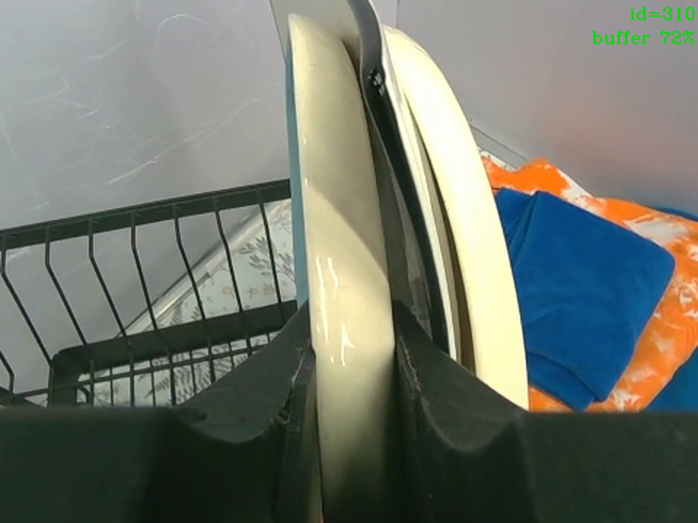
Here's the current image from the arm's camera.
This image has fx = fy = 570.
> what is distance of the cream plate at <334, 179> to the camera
120 millimetres
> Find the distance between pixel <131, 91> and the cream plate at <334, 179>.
361 millimetres
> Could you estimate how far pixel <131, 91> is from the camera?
425 millimetres
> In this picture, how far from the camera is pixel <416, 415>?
75 millimetres
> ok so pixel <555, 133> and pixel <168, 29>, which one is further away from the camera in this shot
Pixel <555, 133>
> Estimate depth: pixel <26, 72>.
355 millimetres
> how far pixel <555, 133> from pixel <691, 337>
246 millimetres
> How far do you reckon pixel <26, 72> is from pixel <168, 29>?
106 millimetres
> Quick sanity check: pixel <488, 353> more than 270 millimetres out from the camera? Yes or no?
No
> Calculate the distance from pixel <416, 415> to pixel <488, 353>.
55 millimetres
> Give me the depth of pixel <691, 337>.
472 millimetres
